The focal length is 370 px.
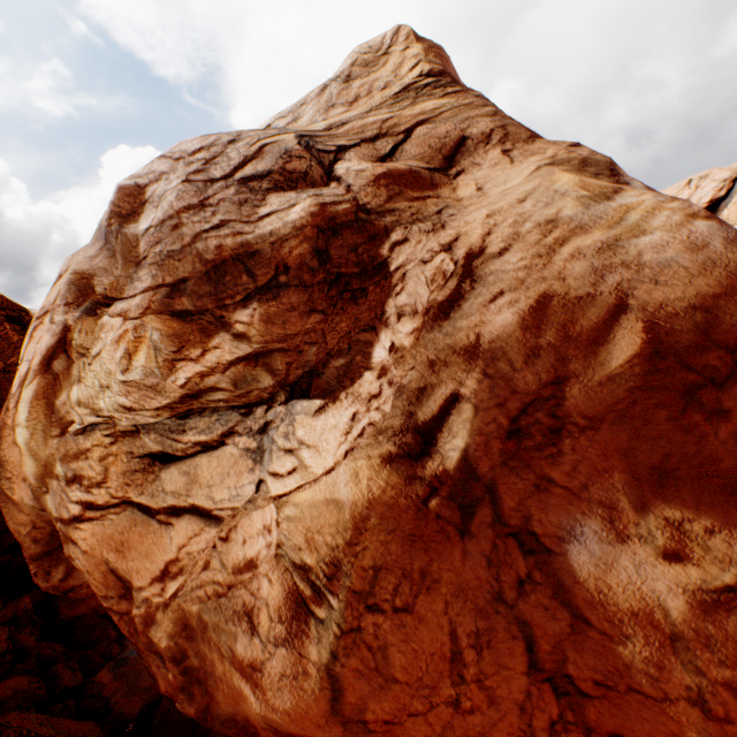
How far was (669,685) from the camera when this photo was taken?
20.1 feet

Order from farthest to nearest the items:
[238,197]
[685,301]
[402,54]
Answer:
[402,54]
[238,197]
[685,301]

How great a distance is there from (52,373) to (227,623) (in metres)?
9.99

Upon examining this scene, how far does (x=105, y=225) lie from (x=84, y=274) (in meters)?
2.20

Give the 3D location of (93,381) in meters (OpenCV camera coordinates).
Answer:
(-8.36, 0.40, 11.22)

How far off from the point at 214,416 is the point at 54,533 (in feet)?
26.9

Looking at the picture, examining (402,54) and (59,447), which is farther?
(402,54)

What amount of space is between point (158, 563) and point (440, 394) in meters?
7.83

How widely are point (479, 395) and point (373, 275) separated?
4156 mm

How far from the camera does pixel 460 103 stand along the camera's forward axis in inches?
543

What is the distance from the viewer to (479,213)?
9.58m

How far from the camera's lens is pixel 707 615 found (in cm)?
611

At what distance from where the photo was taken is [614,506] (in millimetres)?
6867

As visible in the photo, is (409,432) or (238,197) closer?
(409,432)

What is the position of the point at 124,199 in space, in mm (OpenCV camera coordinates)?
(-8572, -5937, 12969)

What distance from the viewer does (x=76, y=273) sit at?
12.8 m

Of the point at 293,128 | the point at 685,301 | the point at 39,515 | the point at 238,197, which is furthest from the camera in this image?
the point at 293,128

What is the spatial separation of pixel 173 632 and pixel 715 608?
10658mm

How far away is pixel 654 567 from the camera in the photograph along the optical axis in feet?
21.2

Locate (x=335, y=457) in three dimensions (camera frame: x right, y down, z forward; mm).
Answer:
(-696, 1892, 7812)

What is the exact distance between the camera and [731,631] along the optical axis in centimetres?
601

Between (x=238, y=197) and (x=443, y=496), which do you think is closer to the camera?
(x=443, y=496)

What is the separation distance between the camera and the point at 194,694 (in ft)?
27.1
